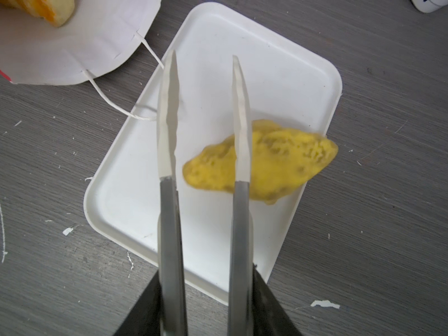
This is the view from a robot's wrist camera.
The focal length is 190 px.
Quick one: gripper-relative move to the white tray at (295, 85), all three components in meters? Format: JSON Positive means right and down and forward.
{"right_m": 0.121, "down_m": -0.069, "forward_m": 0.209}
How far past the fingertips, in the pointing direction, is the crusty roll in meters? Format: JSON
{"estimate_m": 0.221}
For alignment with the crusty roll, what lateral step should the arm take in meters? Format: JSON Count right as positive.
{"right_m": -0.177}
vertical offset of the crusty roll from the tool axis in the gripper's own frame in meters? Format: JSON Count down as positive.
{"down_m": -0.146}
